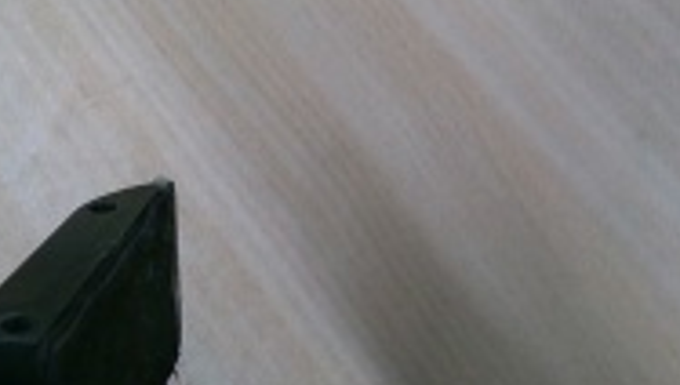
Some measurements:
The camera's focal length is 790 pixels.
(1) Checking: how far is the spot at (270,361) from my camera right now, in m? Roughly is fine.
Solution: 0.14 metres.
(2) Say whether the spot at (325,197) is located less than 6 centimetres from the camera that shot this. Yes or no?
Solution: No.
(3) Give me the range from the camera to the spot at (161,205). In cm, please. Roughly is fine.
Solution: 9 centimetres.
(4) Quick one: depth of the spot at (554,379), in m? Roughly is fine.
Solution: 0.14 metres.
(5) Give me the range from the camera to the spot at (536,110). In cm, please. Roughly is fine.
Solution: 14 centimetres.
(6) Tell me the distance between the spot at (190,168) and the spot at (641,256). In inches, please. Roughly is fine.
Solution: 3 inches.
